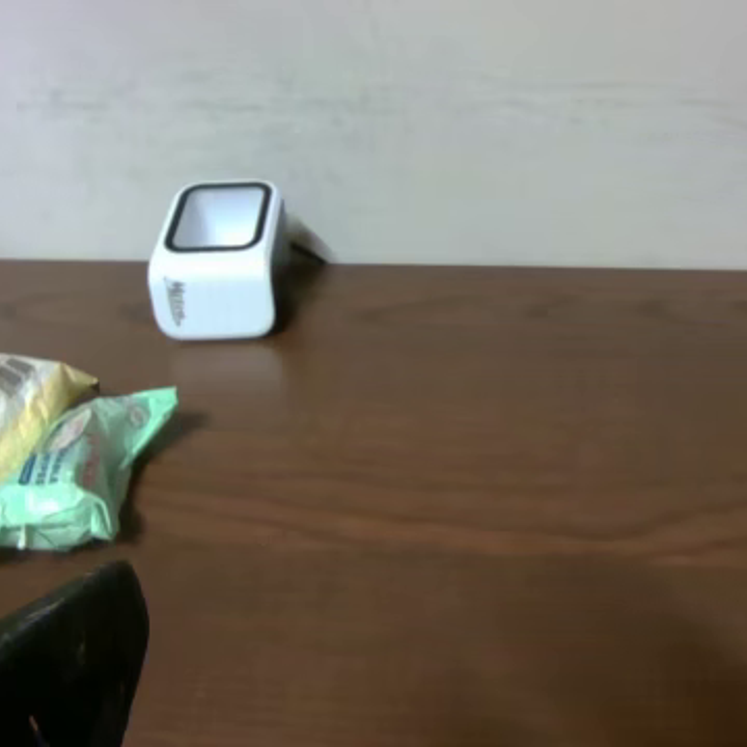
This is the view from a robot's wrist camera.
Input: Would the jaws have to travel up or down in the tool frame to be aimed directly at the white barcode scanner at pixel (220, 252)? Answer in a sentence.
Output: In the gripper's own frame, pointing straight at the white barcode scanner at pixel (220, 252) requires the gripper to move down.
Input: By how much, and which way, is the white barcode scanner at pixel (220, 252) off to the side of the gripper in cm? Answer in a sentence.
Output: Measured sideways from the fingers, the position of the white barcode scanner at pixel (220, 252) is 18.3 centimeters to the left.
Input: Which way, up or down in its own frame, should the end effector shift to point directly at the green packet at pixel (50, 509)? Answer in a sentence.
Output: To aim directly at the green packet at pixel (50, 509), the end effector must shift, in its own frame, down.
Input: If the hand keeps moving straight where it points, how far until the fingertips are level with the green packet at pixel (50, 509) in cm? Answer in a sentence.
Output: Moving straight along its axis, the tool tip reaches the level of the green packet at pixel (50, 509) after 17.7 centimeters.
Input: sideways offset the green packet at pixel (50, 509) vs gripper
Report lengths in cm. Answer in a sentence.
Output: Compared with the fingertips, the green packet at pixel (50, 509) sits off to the side by 19.4 centimeters to the left.
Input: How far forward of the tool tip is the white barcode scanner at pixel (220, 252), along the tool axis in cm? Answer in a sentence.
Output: Along where the gripper points, the separation between its tips and the white barcode scanner at pixel (220, 252) is 39.5 centimeters.
